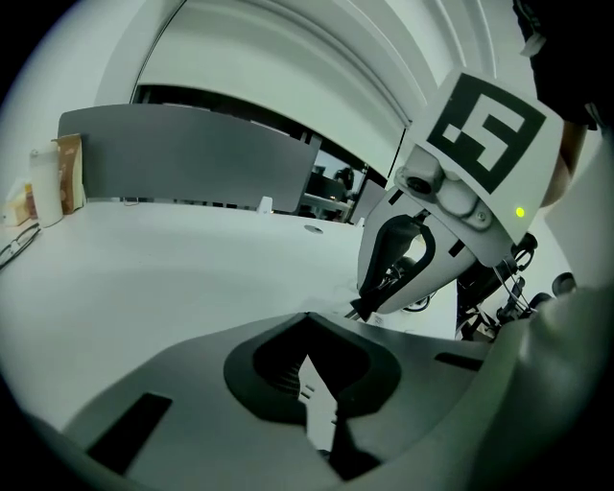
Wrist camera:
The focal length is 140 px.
* **estimated depth of the grey partition at (192,152):** 268mm
* **the spot at (266,233) z-depth:** 342mm
* **the spot at (276,298) camera range:** 182mm
